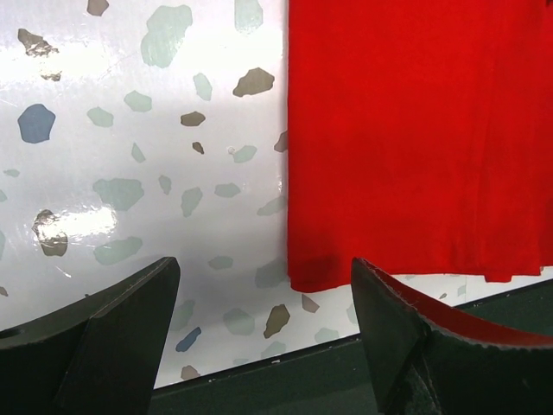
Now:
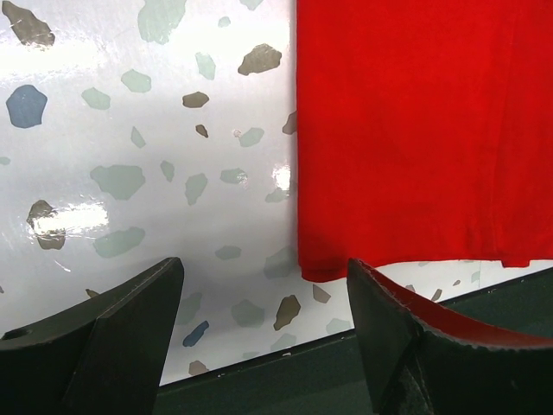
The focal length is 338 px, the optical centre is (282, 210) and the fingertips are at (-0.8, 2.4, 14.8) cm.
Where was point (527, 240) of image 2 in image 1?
[508, 256]
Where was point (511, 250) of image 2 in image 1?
[493, 265]
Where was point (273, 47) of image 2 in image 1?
[266, 71]
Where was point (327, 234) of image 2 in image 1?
[315, 247]
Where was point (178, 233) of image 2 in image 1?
[173, 243]
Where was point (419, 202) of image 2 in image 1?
[405, 217]
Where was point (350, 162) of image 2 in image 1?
[338, 177]
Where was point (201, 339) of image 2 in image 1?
[194, 345]
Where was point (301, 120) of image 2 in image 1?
[292, 137]
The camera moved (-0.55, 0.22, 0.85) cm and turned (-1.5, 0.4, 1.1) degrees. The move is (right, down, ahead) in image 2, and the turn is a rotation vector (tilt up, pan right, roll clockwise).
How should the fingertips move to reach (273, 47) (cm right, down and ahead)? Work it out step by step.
Same point in image 1: (266, 71)
Lens distortion: small
With the camera's turn undone = (266, 71) rotated by (1.5, -0.4, -1.1) degrees = (261, 61)
Shift in y = 61 − 47 = 14 px
Pixels from centre = 61 − 210 = -149 px
Depth = (focal length × move down − pixels from centre × move ahead) ÷ shift = (338 × 0.22 − (-149) × 0.85) ÷ 14 = (74.36 − (-126.65)) ÷ 14 = 201.01 ÷ 14 = 14.4 cm
Right of the camera = (x − centre x) × depth ÷ focal length = (273 − 282) × 14.4 ÷ 338 = -0.4 cm
Down from the camera = (y − centre y) × depth ÷ focal length = (47 − 210) × 14.4 ÷ 338 = -6.9 cm
From the fingertips = (right, down, depth) − fingertips = (-0.4, -6.9, 14.4) − (-0.8, 2.4, 14.8) = (0.4, -9.3, -0.4) cm
Between the fingers? no
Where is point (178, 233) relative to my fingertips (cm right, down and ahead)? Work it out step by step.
Same point in image 1: (173, 243)
Lens distortion: small
With the camera's turn undone = (173, 243) rotated by (1.5, -0.4, -1.1) degrees = (171, 236)
Shift in x = 171 − 178 = -7 px, too small to triangulate
Depth ≈ 14.7 cm
Right of the camera = (x − centre x) × depth ÷ focal length = (178 − 282) × 14.7 ÷ 338 = -4.5 cm
Down from the camera = (y − centre y) × depth ÷ focal length = (233 − 210) × 14.7 ÷ 338 = 1.0 cm
From the fingertips = (right, down, depth) − fingertips = (-4.5, 1.0, 14.7) − (-0.8, 2.4, 14.8) = (-3.7, -1.4, -0.1) cm
Between the fingers? maybe
